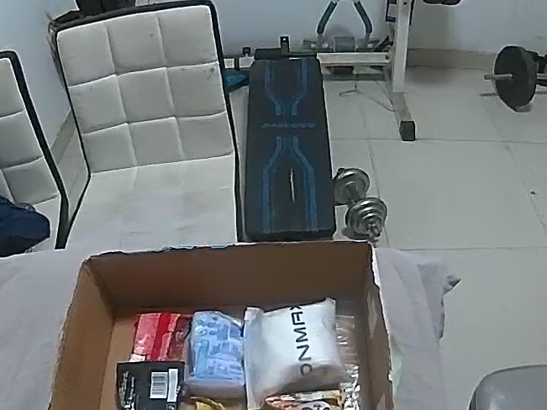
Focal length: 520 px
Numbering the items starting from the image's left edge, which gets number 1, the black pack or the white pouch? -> the black pack
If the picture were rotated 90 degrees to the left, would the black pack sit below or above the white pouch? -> below
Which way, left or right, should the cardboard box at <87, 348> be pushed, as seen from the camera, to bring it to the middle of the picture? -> right
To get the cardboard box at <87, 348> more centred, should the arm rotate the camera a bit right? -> no
